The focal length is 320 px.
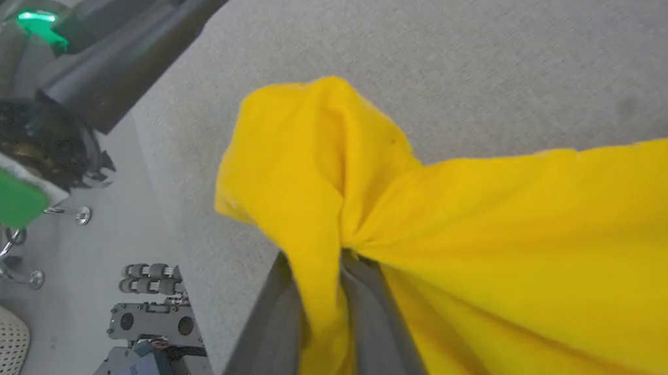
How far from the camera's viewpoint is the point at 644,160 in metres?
0.143

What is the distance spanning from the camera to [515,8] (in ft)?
0.663

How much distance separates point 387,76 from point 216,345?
0.198 meters

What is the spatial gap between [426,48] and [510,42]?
4.7cm

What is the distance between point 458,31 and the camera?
20.6 cm

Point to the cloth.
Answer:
[549,247]

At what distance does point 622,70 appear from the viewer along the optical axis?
175 mm

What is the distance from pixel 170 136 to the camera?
10.06 inches

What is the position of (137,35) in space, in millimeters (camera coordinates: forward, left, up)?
(115, 73, 57)

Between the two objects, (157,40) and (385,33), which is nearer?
(157,40)

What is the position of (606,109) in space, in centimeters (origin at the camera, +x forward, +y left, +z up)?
(17.0, -13.9, 4.0)

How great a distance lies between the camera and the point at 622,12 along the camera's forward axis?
0.186 metres

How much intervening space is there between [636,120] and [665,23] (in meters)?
0.066

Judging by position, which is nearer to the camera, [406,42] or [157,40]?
[157,40]

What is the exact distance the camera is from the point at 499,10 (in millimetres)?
205

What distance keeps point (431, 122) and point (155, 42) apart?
0.145 m

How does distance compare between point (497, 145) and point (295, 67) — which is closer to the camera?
point (497, 145)

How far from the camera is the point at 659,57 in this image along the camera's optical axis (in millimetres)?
173
